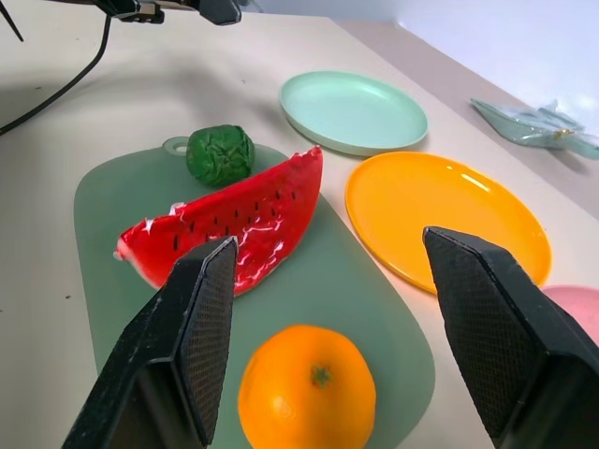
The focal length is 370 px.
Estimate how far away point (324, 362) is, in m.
0.19
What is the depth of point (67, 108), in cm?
39.6
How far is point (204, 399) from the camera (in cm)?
6.9
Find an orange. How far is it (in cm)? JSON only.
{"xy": [306, 390], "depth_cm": 18.0}
